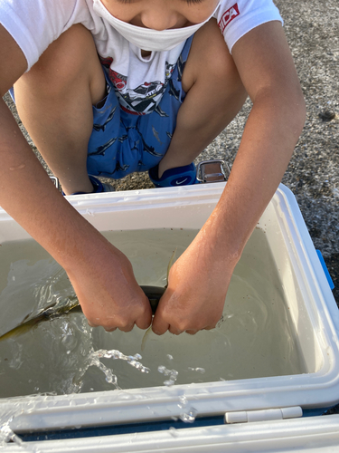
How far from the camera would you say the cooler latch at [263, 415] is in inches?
roughly 20.1 inches

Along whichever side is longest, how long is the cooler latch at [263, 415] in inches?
roughly 3.3 inches

